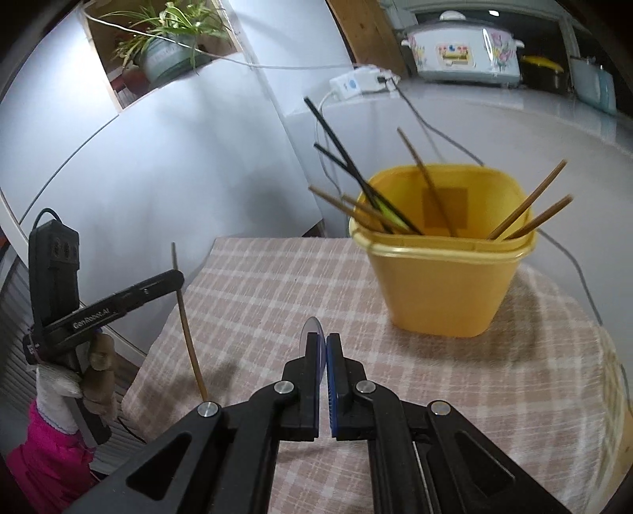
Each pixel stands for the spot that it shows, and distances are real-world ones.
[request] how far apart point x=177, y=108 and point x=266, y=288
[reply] Just about 40.2 cm.
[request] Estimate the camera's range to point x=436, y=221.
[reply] Close to 23.6 cm.
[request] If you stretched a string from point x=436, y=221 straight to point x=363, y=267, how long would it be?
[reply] My estimate is 12.5 cm.
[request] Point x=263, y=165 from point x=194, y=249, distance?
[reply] Looks like 25.0 cm.
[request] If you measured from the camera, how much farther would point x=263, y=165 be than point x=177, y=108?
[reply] 18.6 cm.
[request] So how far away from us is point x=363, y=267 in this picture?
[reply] Somewhere near 33.2 cm.
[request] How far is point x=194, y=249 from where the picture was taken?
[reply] That's 49.2 cm.
